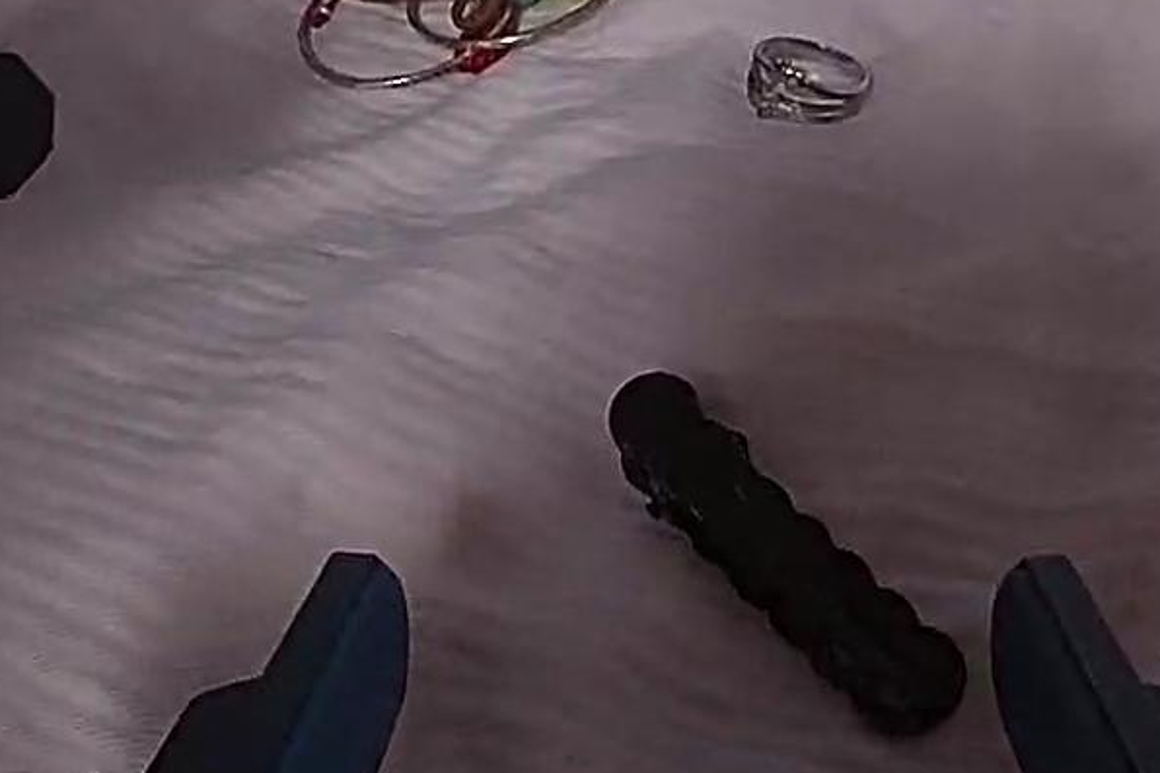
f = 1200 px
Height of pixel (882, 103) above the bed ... 0.0 cm.
